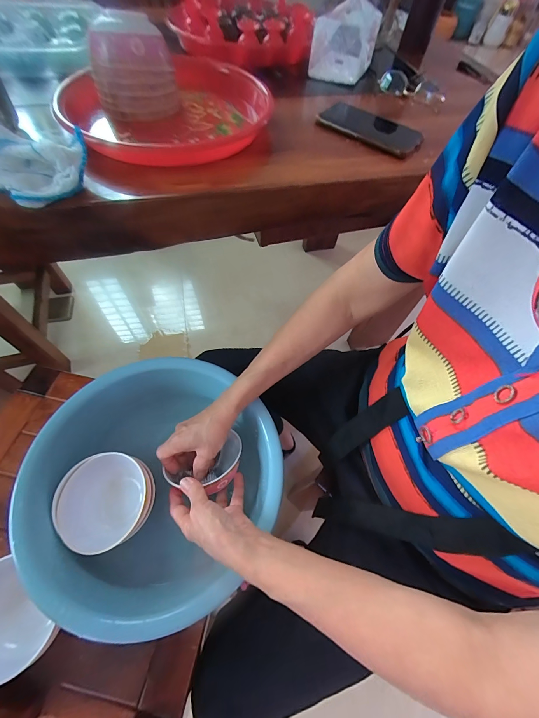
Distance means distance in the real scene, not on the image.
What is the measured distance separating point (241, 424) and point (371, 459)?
0.194 m

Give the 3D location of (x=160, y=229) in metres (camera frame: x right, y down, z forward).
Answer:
(-0.141, -0.168, 0.374)

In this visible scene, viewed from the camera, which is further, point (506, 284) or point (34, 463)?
point (34, 463)

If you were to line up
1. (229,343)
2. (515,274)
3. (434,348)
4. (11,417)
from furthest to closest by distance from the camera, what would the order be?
1. (229,343)
2. (11,417)
3. (434,348)
4. (515,274)

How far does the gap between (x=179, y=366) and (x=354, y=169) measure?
37.6 centimetres

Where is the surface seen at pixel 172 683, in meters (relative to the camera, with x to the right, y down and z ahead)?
(-0.120, 0.403, 0.358)

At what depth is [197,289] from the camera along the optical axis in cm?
117.3

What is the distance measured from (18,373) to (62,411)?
731mm

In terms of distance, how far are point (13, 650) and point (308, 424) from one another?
1.483 feet

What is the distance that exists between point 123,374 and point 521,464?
450 millimetres

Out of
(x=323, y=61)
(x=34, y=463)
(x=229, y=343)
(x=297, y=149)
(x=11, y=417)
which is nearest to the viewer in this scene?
(x=34, y=463)

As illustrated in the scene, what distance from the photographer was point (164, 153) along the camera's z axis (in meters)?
0.341

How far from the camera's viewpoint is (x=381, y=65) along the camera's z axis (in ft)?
2.305

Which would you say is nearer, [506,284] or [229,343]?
[506,284]

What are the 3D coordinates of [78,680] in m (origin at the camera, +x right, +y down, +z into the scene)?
(-0.236, 0.398, 0.356)

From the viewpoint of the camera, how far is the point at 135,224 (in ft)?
1.179

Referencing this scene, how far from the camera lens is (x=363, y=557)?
36.0 cm

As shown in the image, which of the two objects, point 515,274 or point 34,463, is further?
point 34,463

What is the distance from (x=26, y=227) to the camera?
1.081ft

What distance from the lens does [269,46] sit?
55.4 centimetres

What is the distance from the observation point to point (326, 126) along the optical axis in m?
0.448

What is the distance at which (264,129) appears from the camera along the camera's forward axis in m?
0.399

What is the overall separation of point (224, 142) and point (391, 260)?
0.838 ft
